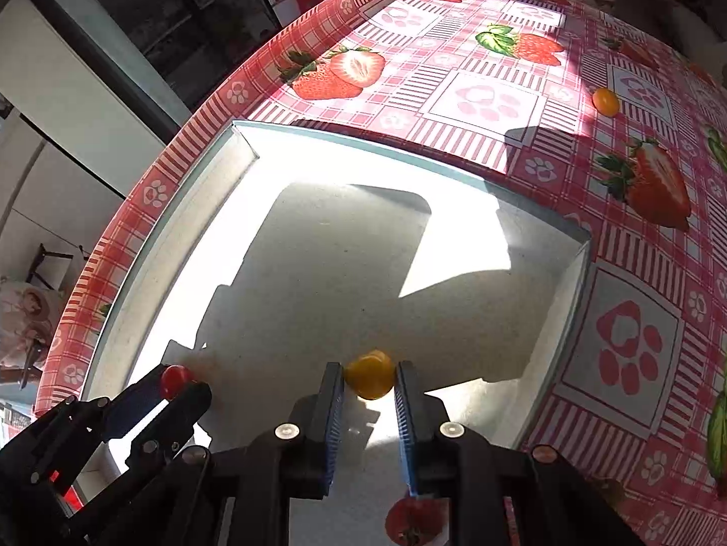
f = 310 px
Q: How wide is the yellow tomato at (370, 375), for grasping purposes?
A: 20 millimetres.
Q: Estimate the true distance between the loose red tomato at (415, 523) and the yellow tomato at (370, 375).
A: 62 millimetres.
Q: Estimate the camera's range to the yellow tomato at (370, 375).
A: 117 millimetres.
